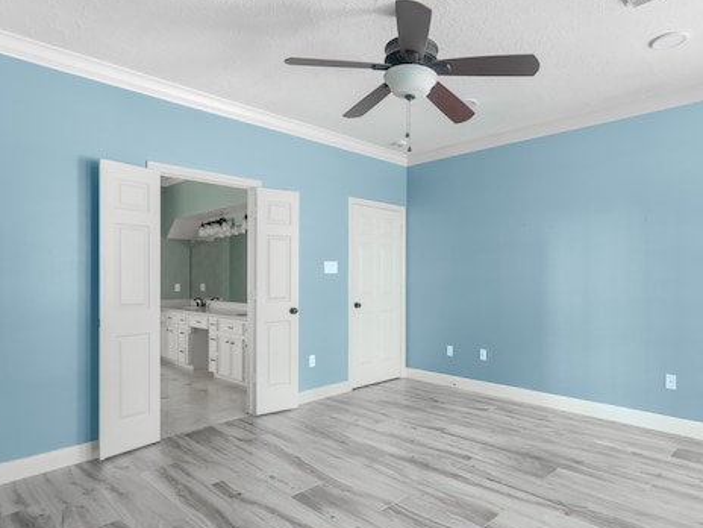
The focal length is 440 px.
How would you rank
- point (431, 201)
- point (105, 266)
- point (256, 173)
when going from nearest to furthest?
point (105, 266) → point (256, 173) → point (431, 201)

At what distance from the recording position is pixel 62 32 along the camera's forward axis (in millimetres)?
3041

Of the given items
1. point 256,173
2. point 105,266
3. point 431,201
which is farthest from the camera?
point 431,201

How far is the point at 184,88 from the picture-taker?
390 cm

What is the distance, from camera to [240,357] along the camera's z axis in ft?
17.6

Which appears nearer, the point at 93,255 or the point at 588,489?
the point at 588,489

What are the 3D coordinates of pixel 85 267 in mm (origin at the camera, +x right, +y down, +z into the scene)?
(-1944, 29, 3445)

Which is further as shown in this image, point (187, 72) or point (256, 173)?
point (256, 173)

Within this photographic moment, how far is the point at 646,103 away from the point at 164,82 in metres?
4.17

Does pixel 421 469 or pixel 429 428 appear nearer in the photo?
pixel 421 469

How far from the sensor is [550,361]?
4.38 metres

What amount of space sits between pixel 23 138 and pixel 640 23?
411cm

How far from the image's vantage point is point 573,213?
4267 millimetres

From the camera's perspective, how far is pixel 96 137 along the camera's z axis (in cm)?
352

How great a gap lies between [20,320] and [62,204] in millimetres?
850

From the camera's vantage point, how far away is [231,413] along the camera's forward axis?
14.6 ft

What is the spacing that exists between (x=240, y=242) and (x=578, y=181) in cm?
500

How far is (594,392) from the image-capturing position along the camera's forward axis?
4.06 metres

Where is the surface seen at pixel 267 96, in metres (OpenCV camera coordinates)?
(-0.73, -1.48, 4.00)

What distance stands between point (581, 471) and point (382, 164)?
4008 millimetres

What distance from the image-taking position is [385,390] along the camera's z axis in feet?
17.1

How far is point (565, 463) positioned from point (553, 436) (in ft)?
1.81

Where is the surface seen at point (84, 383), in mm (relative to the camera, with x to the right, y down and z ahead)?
(-1944, 874, 3421)
